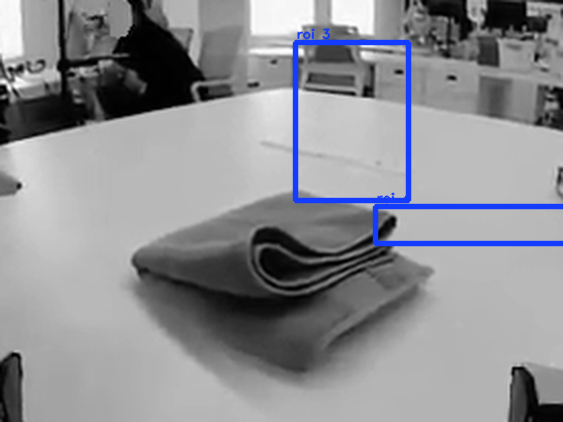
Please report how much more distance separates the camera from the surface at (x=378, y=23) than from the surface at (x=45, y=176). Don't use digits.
Four hundred ninety-five centimetres.
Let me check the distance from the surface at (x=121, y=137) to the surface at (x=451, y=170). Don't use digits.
Sixty-four centimetres.
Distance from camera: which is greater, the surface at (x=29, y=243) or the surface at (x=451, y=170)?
The surface at (x=451, y=170).
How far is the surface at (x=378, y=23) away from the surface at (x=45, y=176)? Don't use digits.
Five hundred eighty-five centimetres.
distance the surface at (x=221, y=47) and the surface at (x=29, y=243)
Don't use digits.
Two hundred thirty-two centimetres.
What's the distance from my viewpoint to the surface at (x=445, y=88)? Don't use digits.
Two hundred fifty-nine centimetres.
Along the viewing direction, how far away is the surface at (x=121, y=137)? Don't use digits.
Eighty-four centimetres.
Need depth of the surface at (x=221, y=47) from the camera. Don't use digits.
Two hundred forty-eight centimetres.
